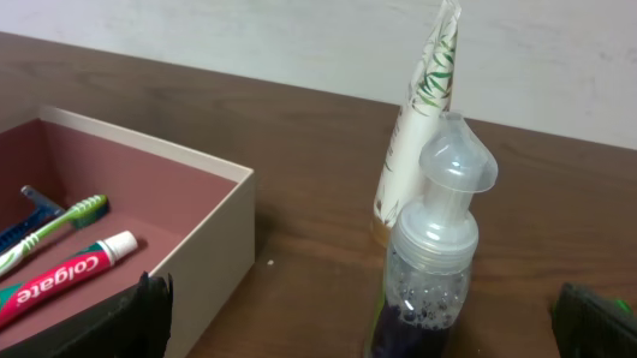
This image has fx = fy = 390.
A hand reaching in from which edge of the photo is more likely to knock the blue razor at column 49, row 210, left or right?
left
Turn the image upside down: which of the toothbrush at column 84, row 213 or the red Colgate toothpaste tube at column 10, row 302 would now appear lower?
the toothbrush
